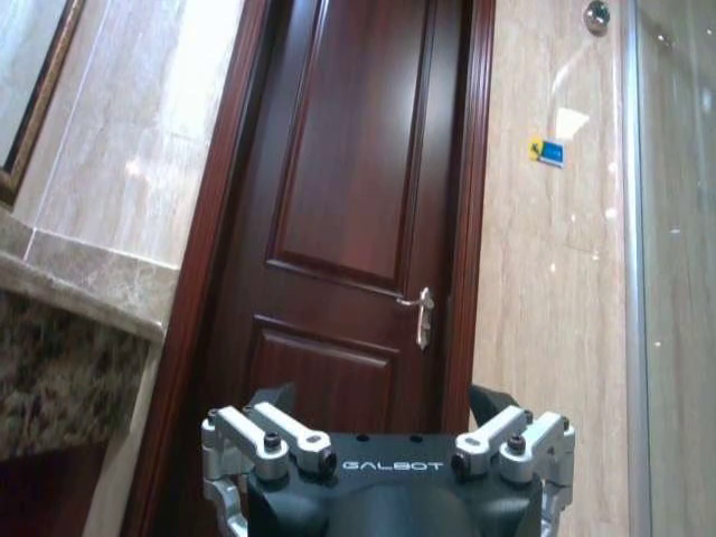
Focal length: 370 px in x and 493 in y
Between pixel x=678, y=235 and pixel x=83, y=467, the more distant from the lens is pixel x=678, y=235.
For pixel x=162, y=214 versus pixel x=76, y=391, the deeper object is pixel x=162, y=214.
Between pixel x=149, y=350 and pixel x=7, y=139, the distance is 50.4 cm.
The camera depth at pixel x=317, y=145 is 123.3 cm.
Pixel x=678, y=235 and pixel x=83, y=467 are 181.5 cm apart.
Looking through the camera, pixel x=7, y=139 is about 87.2 cm away.
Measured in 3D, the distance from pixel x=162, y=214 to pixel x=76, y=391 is 45.1 cm.
